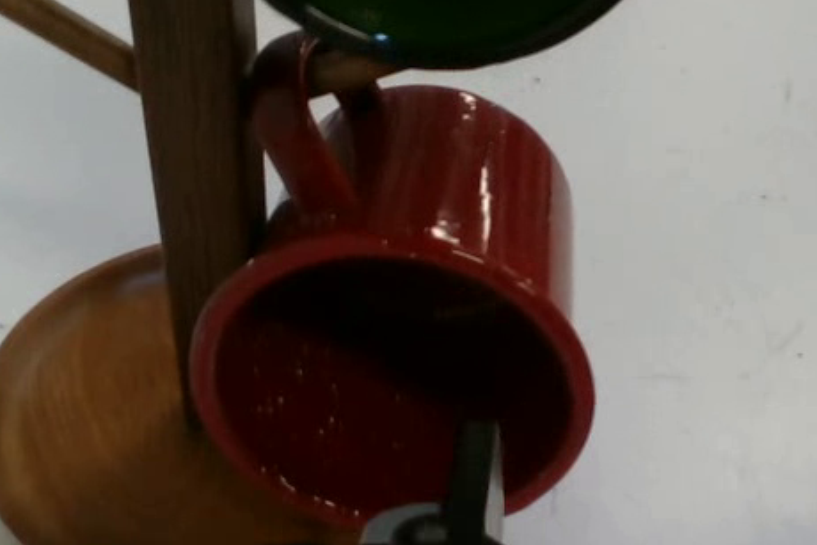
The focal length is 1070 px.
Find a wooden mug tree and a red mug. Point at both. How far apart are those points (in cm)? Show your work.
Wooden mug tree: at (102, 471), depth ~ 32.7 cm
Red mug: at (398, 311), depth ~ 34.6 cm
Offset in the image plane ~ 9.9 cm
Depth offset = 34.6 - 32.7 = 1.9 cm
Total distance = sqrt(offset in the image plane**2 + depth offset**2) = sqrt(9.9**2 + 1.9**2) = 10.1 cm
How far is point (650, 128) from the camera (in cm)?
51.7
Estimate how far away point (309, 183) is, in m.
0.250
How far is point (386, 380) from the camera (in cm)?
32.8
